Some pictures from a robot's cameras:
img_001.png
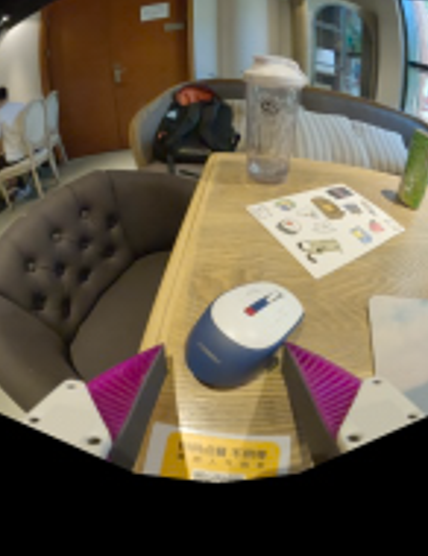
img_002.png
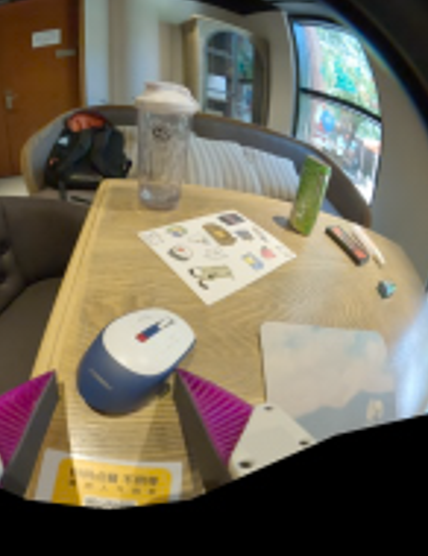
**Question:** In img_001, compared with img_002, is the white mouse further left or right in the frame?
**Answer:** Right

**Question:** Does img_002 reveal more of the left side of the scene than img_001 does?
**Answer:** No

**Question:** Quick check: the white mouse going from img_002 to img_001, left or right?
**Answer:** Right

